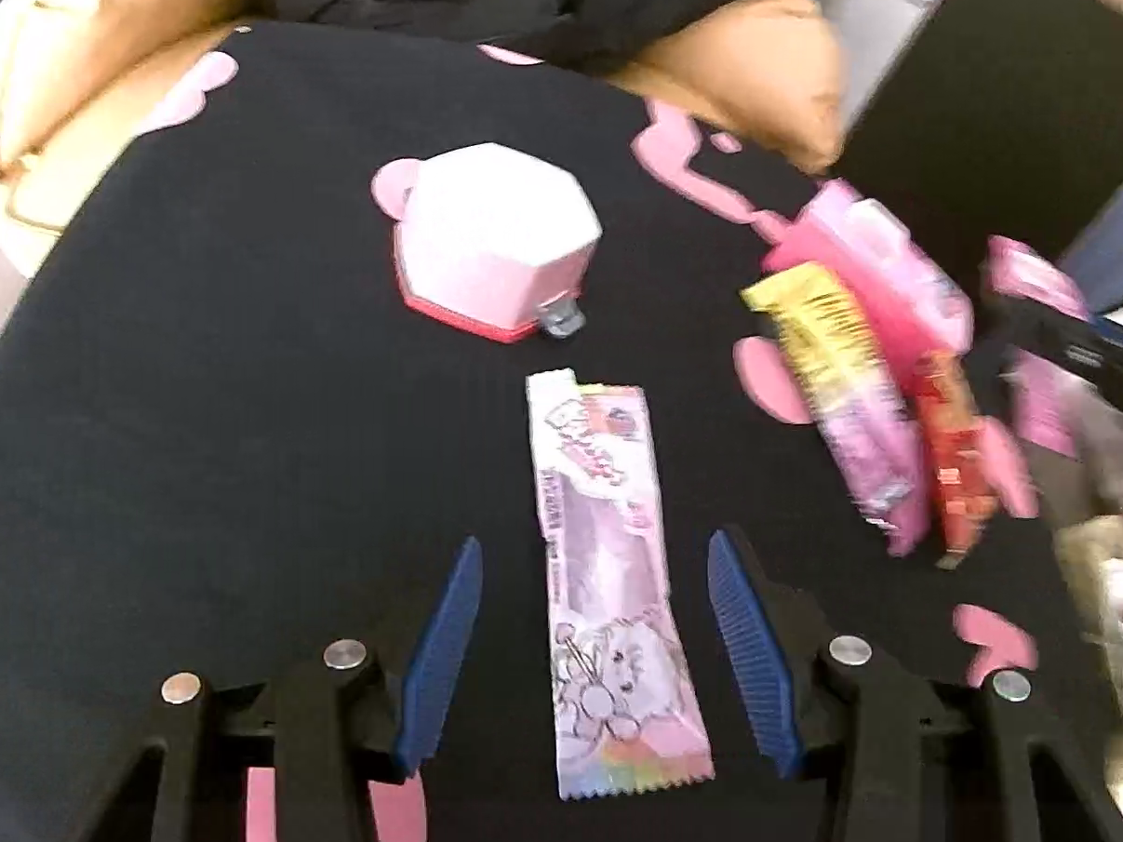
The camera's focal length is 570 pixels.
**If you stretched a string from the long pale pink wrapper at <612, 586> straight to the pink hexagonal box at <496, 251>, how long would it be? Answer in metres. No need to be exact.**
0.10

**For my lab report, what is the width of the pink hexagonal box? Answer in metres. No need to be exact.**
0.07

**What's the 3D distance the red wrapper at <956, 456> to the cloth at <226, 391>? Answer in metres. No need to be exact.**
0.27

